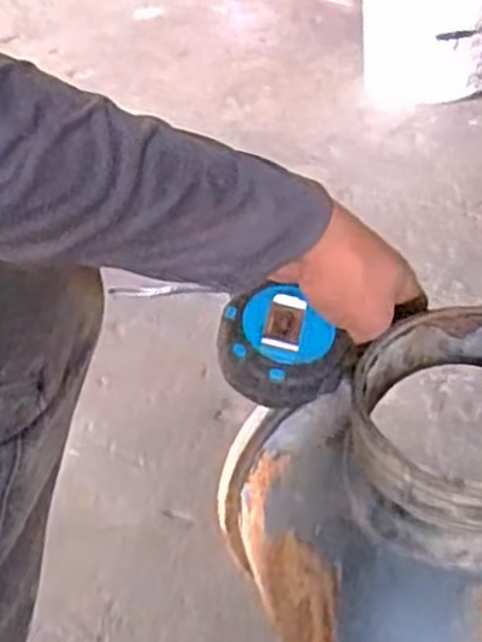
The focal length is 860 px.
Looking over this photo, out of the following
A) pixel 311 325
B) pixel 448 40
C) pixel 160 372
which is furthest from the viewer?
pixel 448 40

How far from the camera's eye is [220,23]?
7.593ft

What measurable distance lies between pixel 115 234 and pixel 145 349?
70.4 cm

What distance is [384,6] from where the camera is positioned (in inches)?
65.94

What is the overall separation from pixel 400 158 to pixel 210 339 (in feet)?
2.097

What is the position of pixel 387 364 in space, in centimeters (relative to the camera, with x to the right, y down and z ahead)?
(9.0, 2.7, 53.5)

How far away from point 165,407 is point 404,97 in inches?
39.64

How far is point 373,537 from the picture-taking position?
49.3 centimetres

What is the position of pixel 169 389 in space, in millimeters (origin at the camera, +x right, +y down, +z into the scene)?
(-87, 82, 1054)

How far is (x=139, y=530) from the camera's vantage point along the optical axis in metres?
0.891

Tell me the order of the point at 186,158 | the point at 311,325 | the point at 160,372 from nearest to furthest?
1. the point at 186,158
2. the point at 311,325
3. the point at 160,372

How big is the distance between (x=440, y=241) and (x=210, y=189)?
88.4 centimetres

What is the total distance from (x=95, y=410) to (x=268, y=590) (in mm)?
512

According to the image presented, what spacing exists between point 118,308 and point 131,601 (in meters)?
0.492

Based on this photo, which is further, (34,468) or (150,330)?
(150,330)

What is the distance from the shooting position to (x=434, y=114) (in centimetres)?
167.4

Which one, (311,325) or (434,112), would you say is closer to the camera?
(311,325)

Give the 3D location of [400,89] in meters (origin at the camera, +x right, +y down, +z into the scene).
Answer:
(0.327, -0.475, 1.754)

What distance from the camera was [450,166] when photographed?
152.6 cm

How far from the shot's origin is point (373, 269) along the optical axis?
0.503 m

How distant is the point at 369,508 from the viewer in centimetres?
50.1

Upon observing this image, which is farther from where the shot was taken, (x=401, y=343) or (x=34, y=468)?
(x=401, y=343)

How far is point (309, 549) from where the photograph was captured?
529 mm
